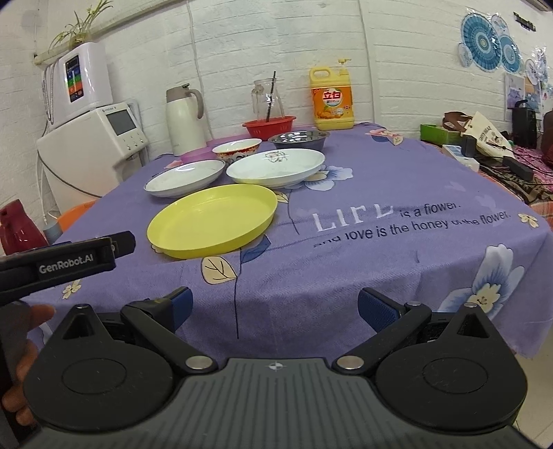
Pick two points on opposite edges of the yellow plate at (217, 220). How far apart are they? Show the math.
True size: about 17.1 cm
Edge pixels: (148, 239), (277, 204)
Size in the image = sqrt((277 - 148)^2 + (239 - 204)^2) = 134 px
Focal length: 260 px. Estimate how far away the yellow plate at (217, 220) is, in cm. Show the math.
Depth = focal length * true size / size in the image = 260 * 17.1 / 134 = 33.2 cm
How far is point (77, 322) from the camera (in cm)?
6.3
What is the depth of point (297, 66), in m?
0.836
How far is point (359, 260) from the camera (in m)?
0.230
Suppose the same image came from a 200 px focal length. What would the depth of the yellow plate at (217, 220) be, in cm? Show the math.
Depth = focal length * true size / size in the image = 200 * 17.1 / 134 = 25.5 cm
